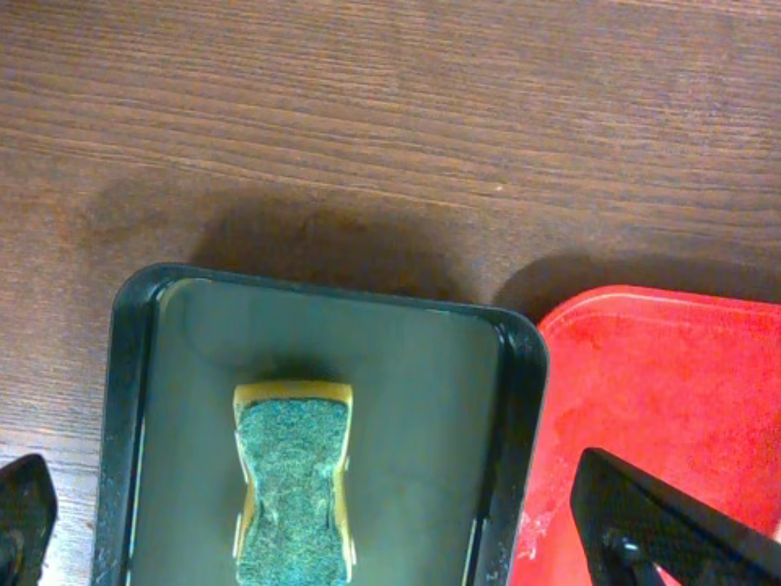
horizontal and vertical fingertip correction for the sponge at pixel 292,547 - left by 11 mm / down by 141 mm
approach-axis distance from the fingertips to the sponge at pixel 292,547 - 97 mm
end effector to the red tray at pixel 693,383 axial - 147 mm
left/right shift for the red tray at pixel 693,383 - right by 190 mm
